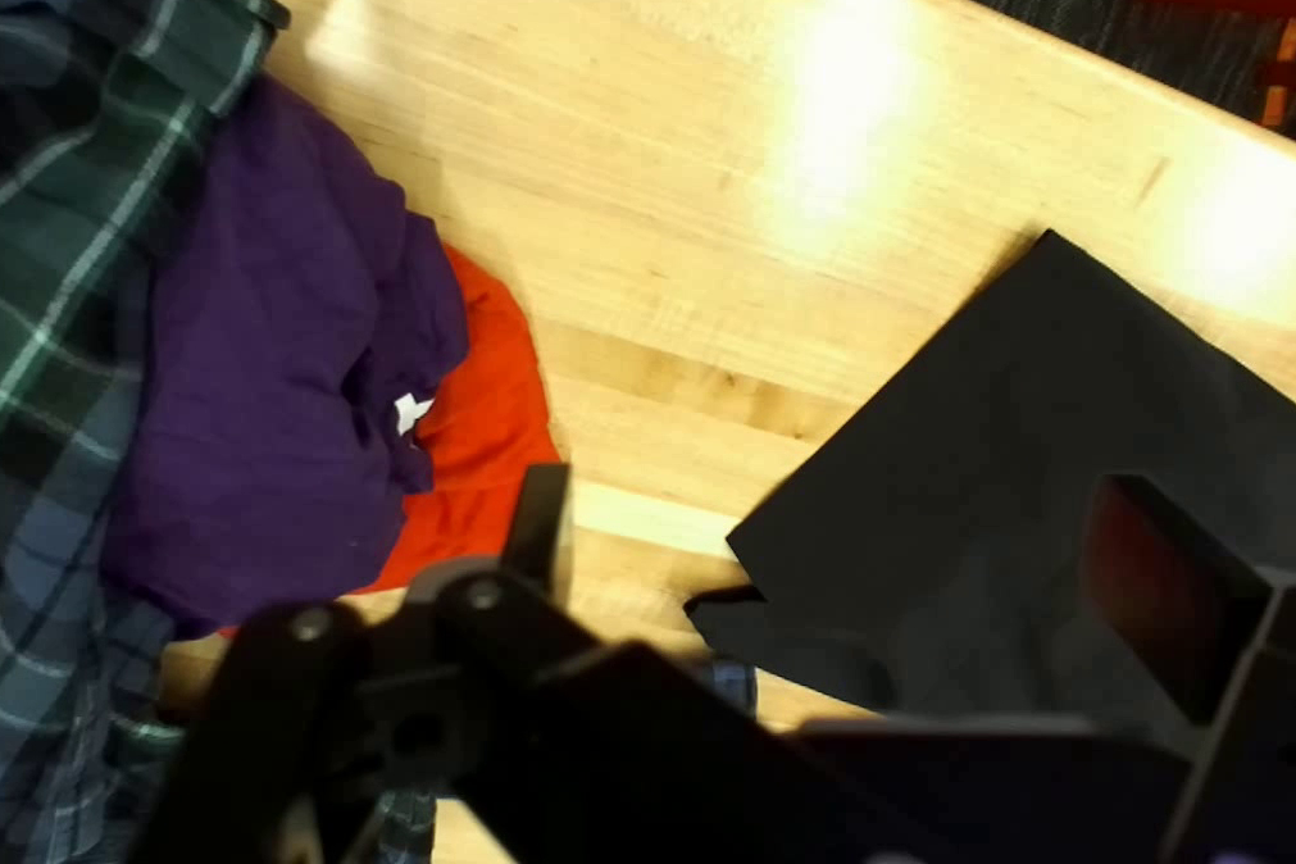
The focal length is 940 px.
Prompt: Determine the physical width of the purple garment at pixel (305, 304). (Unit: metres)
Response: Approx. 0.094 m.

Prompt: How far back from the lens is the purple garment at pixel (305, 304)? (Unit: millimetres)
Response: Approx. 310 mm.

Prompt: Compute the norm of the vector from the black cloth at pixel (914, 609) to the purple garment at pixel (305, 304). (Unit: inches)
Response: Approx. 13.4 in.

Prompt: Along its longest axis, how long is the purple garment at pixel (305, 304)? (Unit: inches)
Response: Approx. 7.9 in.

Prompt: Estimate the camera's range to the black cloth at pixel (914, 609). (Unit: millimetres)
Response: Approx. 492 mm.

